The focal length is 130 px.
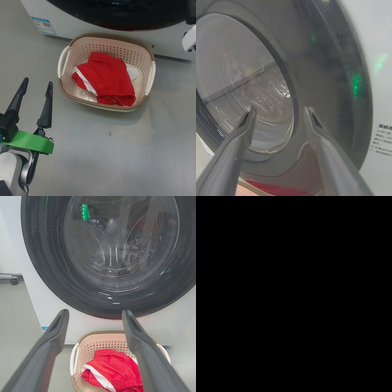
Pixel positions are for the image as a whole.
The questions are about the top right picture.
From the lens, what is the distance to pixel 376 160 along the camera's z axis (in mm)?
186

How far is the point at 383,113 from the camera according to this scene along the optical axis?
16.2cm

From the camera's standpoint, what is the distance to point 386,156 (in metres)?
0.178

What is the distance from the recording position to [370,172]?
0.199 metres

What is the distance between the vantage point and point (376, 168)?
19.2 centimetres

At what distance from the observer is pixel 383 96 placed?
155mm

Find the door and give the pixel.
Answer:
[318,68]

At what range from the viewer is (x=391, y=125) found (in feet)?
0.530

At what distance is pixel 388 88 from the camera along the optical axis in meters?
0.150
